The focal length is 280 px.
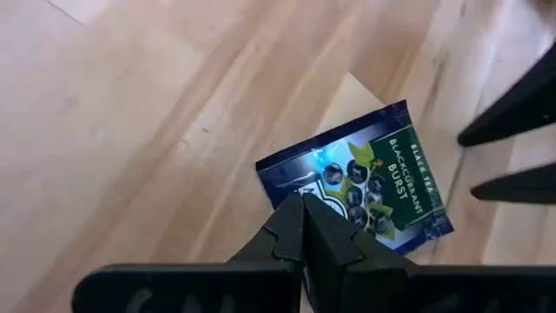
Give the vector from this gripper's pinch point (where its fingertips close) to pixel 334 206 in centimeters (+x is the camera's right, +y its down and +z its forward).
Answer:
(1.3, 0.1, 0.7)

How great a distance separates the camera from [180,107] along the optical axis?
102 millimetres

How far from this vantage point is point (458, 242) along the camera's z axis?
157 mm

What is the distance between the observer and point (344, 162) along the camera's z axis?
12.0 centimetres

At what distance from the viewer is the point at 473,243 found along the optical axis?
16.2 cm

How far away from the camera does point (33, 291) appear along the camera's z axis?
81 millimetres

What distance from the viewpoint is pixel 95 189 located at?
0.293ft

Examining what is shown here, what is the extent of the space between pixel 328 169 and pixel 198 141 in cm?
5.3

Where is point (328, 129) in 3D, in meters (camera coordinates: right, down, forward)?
(0.021, -0.012, 0.120)

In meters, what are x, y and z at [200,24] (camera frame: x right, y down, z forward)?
(-0.031, -0.052, 0.107)

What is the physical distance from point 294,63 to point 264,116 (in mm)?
28

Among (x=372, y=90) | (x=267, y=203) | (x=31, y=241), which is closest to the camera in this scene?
(x=31, y=241)

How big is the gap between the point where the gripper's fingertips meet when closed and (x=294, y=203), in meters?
0.018

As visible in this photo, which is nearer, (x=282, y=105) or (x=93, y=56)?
(x=93, y=56)

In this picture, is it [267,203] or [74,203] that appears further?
[267,203]

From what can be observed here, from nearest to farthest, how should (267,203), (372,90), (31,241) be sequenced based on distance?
(31,241) → (267,203) → (372,90)

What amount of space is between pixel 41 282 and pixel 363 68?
0.489 feet

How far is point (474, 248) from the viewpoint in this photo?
0.532ft

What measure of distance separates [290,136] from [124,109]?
0.063m

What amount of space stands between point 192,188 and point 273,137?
0.038 m

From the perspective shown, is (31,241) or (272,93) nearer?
(31,241)

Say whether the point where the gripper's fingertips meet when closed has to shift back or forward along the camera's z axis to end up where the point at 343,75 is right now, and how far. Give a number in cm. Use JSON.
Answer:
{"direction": "forward", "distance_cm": 2.4}

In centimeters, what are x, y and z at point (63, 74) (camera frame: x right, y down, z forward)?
(-6.9, -2.7, 8.8)

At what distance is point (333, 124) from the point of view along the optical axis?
12.9cm

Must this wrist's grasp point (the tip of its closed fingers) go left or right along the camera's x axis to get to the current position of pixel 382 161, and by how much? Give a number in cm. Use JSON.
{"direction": "right", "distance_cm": 3.6}

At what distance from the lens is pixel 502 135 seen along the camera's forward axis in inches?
6.04

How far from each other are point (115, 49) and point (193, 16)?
31 millimetres
